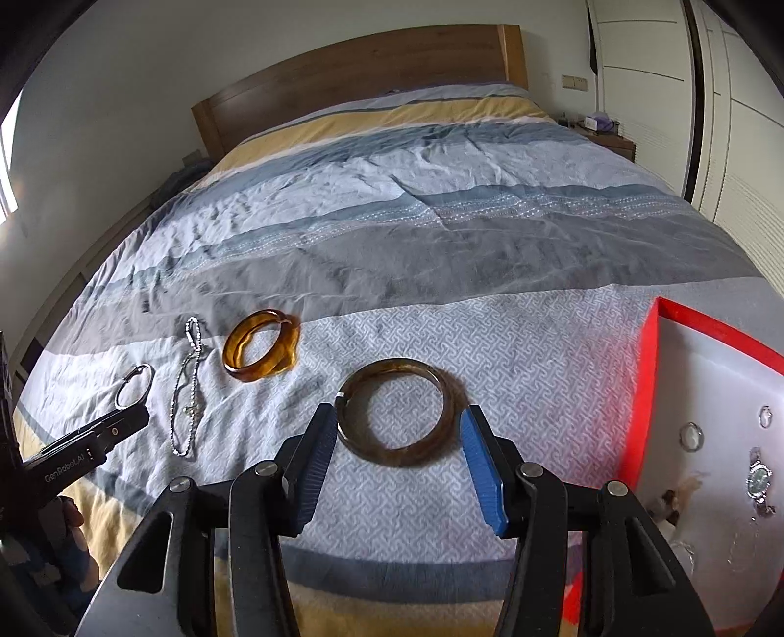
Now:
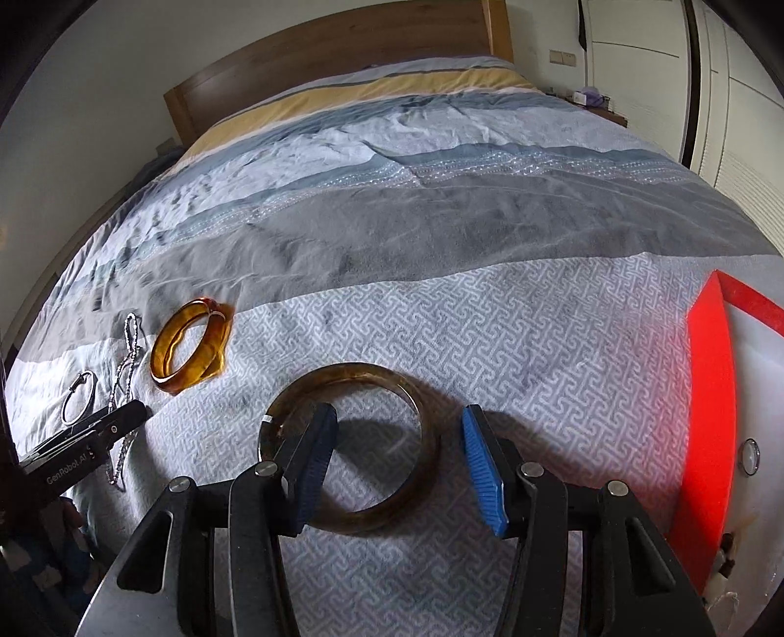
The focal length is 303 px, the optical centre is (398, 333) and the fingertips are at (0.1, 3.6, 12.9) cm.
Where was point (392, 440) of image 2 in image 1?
[423, 407]
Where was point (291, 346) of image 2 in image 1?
[351, 347]
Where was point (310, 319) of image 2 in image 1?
[366, 329]
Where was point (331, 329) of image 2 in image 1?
[382, 336]
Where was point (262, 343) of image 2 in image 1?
[328, 345]
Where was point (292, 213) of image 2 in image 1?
[339, 243]
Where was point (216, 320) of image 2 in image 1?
[287, 327]
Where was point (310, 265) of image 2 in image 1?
[362, 289]
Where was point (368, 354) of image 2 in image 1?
[408, 353]
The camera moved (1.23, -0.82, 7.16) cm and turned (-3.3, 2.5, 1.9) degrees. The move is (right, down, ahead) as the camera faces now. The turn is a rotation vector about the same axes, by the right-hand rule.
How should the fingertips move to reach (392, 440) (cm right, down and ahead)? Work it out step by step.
Match in image 1: (423, 407)
Lens distortion: small
With the camera's turn undone = (423, 407) rotated by (3.3, -2.5, -1.9) degrees = (412, 388)
Disparity in y = 388 - 440 = -52 px
Pixels from centre = 388 - 333 = 55 px
Depth = (focal length * move down - pixels from centre * move ahead) / disparity = (303 * (-0.82) - 55 * 7.16) / (-52) = (-248.46 - 393.8) / (-52) = -642.26 / (-52) = 12.4 cm
Right of the camera ~ -0.3 cm
Down from the camera ~ 4.5 cm
From the fingertips = (right, down, depth) - fingertips = (-0.3, 4.5, 12.4) - (0.1, 3.6, 12.9) = (-0.4, 0.9, -0.5) cm
Between the fingers? yes
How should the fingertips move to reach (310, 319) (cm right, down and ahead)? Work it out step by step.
Match in image 1: (366, 329)
Lens distortion: small
With the camera's turn undone = (366, 329) rotated by (3.3, -2.5, -1.9) degrees = (352, 313)
Disparity in x = 352 - 310 = 42 px
Pixels from centre = 352 - 398 = -46 px
Depth = (focal length * move right - pixels from centre * move ahead) / disparity = (303 * 1.23 - (-46) * 7.16) / 42 = (372.69 - (-329.36)) / 42 = 702.05 / 42 = 16.7 cm
Right of the camera ~ -5.0 cm
Down from the camera ~ -0.8 cm
From the fingertips = (right, down, depth) - fingertips = (-5.0, -0.8, 16.7) - (0.1, 3.6, 12.9) = (-5.1, -4.4, 3.8) cm
Between the fingers? no
